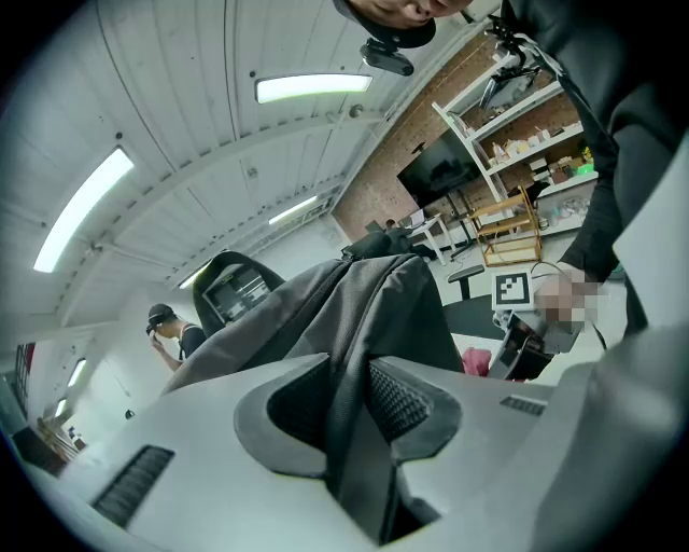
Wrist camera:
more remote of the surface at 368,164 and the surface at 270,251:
The surface at 270,251.
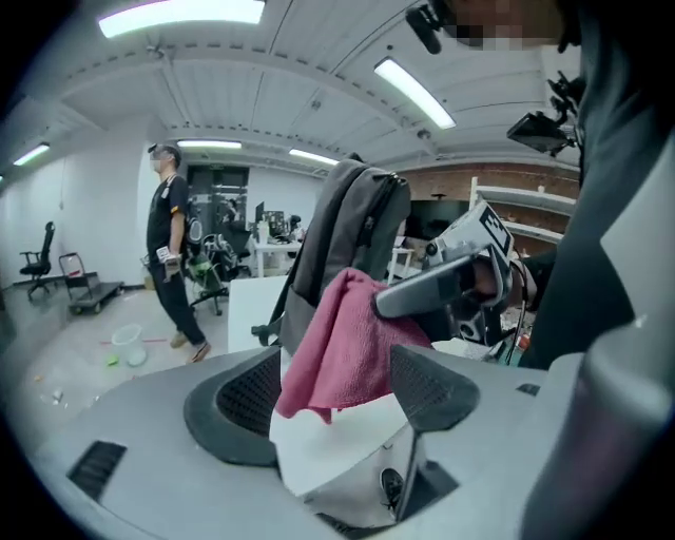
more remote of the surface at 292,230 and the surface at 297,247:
The surface at 292,230.
